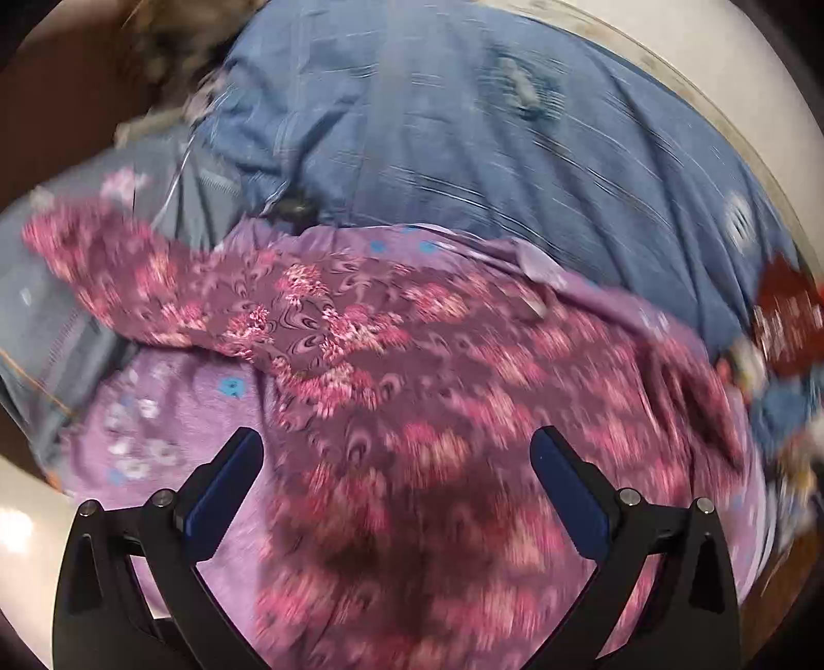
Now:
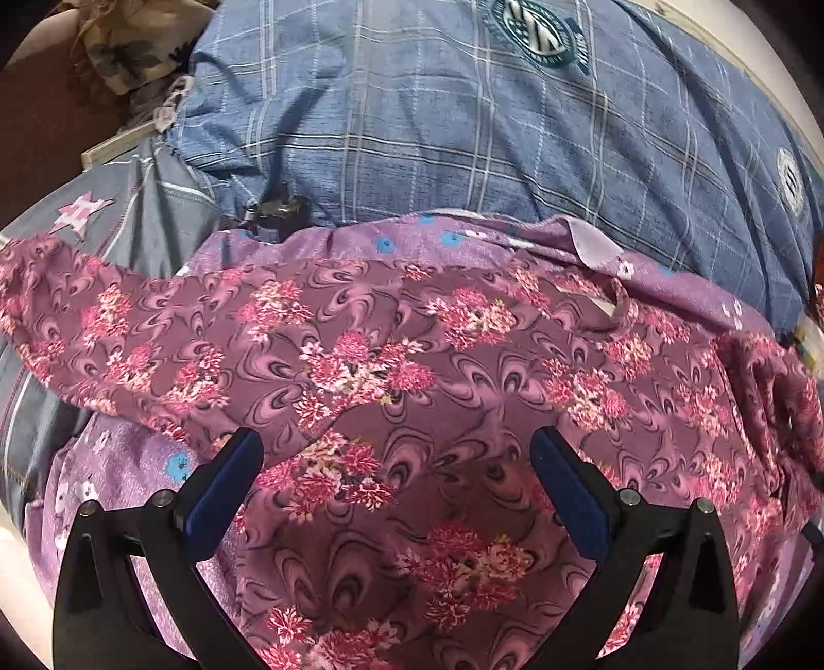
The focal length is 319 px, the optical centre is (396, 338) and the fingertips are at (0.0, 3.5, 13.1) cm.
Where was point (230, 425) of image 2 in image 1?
[279, 353]
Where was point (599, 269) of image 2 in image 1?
[536, 279]
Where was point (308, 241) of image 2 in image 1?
[318, 237]
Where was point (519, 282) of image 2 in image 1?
[474, 283]
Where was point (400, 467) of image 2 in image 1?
[387, 385]
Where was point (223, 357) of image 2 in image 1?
[268, 312]
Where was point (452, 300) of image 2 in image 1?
[425, 291]
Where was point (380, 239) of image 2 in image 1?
[374, 242]
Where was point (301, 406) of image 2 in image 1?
[324, 346]
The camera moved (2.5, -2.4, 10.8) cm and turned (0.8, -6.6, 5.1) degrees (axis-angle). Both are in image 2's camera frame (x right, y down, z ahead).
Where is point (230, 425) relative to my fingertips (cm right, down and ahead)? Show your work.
Same point in image 1: (279, 353)
Lens distortion: too large to triangulate
Depth by eye ~ 15.3 cm
Right of the camera ~ -9.1 cm
Down from the camera ~ 4.8 cm
From the fingertips = (right, down, depth) - fingertips = (-9.1, 4.8, 15.3) - (0.0, 3.5, 13.1) = (-9.1, 1.3, 2.2) cm
Between the fingers? no
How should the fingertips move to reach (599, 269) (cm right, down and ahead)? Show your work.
Same point in image 1: (536, 279)
Lens distortion: too large to triangulate
Depth by eye ~ 26.6 cm
Right of the camera ~ 20.2 cm
Down from the camera ~ -6.9 cm
From the fingertips = (right, down, depth) - fingertips = (20.2, -6.9, 26.6) - (0.0, 3.5, 13.1) = (20.2, -10.4, 13.5) cm
Between the fingers? no
